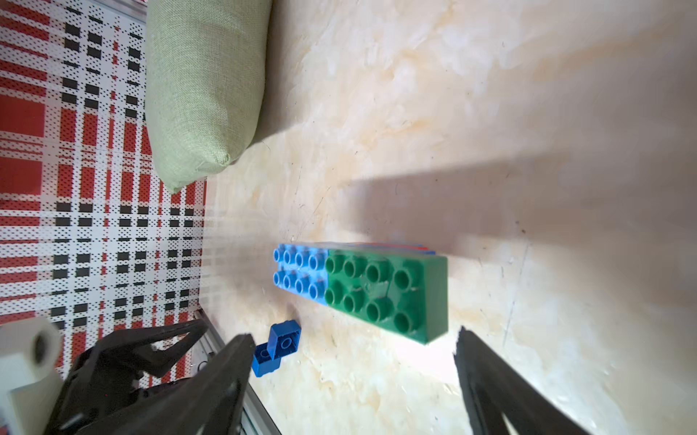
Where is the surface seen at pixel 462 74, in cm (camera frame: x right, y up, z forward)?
(7.7, 9.0, 16.8)

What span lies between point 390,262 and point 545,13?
15.7 centimetres

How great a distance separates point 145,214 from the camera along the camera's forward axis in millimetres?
639

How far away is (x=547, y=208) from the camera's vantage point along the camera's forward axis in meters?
0.132

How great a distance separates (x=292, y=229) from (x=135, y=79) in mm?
645

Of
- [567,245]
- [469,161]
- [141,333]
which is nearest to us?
[567,245]

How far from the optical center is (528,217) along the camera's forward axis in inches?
5.43

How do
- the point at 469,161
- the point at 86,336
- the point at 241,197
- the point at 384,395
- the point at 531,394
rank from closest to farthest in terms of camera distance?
the point at 531,394
the point at 469,161
the point at 384,395
the point at 241,197
the point at 86,336

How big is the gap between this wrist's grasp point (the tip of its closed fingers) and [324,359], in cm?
20.0

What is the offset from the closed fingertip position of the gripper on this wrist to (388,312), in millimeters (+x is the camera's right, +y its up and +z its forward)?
(16, 10, 12)

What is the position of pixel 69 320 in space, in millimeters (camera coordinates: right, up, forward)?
(-644, -228, 558)

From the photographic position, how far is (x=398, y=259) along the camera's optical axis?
10.5 cm

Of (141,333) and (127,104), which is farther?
(127,104)

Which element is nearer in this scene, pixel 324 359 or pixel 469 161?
pixel 469 161

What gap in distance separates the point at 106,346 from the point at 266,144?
0.972 feet

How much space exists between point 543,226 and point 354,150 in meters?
0.165

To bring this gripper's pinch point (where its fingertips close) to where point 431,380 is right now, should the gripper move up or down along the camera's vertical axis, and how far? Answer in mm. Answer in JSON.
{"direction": "down", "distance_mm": 62}

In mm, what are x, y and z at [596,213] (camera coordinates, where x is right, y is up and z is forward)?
(119, 0, 118)

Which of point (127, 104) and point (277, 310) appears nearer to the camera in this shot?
point (277, 310)

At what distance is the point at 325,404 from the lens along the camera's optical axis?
26.4cm

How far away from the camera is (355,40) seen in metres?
0.251

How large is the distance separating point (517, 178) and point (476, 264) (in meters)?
0.054

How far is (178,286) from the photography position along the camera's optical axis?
2.288ft

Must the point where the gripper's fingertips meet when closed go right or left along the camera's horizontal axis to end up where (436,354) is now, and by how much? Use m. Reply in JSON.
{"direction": "right", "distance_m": 0.061}

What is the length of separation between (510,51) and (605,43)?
0.141 ft

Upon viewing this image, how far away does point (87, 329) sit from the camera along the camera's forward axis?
22.76 inches

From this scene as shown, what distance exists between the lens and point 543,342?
0.427 feet
